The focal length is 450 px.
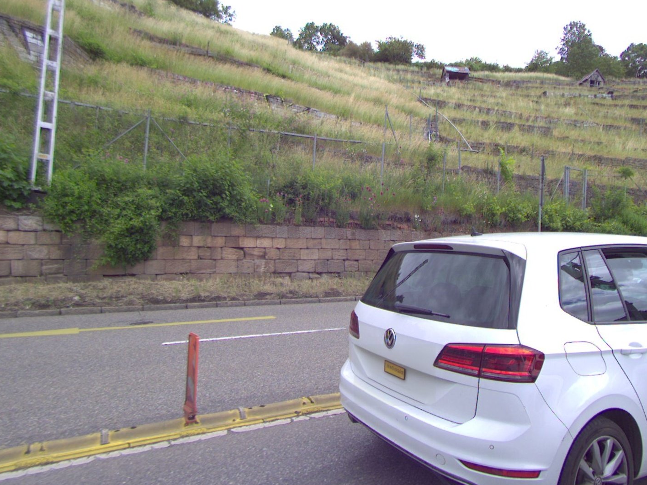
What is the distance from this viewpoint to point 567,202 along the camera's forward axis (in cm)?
1717

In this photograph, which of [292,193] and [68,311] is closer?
[68,311]

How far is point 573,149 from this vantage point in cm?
2803

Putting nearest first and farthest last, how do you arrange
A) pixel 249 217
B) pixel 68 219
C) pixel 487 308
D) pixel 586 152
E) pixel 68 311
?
pixel 487 308 → pixel 68 311 → pixel 68 219 → pixel 249 217 → pixel 586 152

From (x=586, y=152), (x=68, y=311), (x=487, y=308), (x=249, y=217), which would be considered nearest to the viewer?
(x=487, y=308)

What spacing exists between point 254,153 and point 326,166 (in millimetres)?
2508

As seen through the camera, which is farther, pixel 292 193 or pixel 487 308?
pixel 292 193

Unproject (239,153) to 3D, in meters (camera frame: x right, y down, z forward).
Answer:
(-2.74, -2.79, 14.86)

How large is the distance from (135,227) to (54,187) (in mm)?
1655

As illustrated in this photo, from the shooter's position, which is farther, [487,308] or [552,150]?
[552,150]

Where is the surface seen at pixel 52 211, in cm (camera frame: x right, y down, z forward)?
(-534, -59, 912)

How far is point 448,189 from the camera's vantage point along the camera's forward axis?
1540 cm

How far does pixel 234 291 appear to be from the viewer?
10344 millimetres

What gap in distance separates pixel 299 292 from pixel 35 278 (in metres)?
5.42

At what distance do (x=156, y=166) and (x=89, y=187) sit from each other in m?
1.65

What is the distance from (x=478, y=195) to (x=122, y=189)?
10.7m

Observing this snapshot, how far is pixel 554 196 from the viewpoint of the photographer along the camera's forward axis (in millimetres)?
17651

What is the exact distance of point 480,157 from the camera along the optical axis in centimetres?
2256

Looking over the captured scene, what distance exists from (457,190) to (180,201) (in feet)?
30.2

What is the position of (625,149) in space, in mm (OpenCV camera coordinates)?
(19569, -5802, 28433)

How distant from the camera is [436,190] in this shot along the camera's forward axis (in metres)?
14.9

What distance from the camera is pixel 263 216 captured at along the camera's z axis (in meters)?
11.4

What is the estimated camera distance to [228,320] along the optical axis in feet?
26.8
